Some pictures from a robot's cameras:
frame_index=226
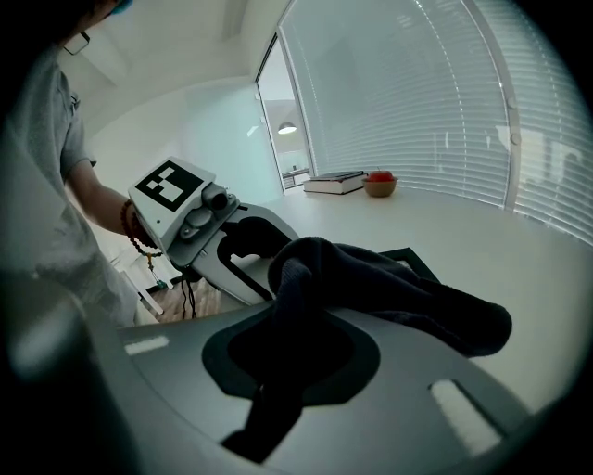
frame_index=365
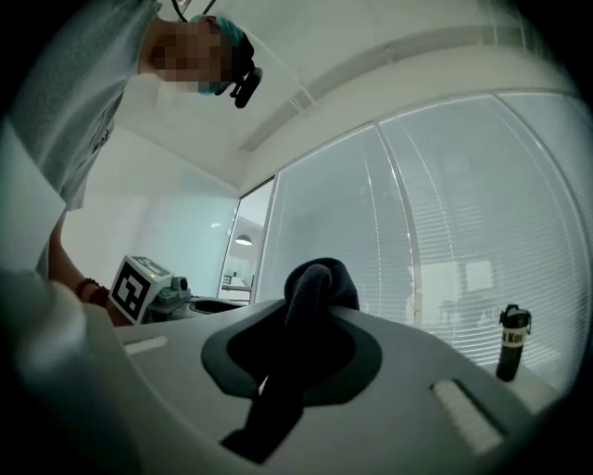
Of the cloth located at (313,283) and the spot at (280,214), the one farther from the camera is the spot at (280,214).
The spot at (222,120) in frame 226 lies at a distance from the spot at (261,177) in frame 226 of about 0.9 m.
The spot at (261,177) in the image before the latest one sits 1.7 m from the camera.
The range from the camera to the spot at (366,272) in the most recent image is 0.6 m.
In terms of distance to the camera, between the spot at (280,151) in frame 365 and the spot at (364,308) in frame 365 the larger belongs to the spot at (280,151) in frame 365.
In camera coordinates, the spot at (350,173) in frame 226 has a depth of 0.5 m.
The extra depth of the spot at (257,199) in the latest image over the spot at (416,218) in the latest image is 1.4 m.
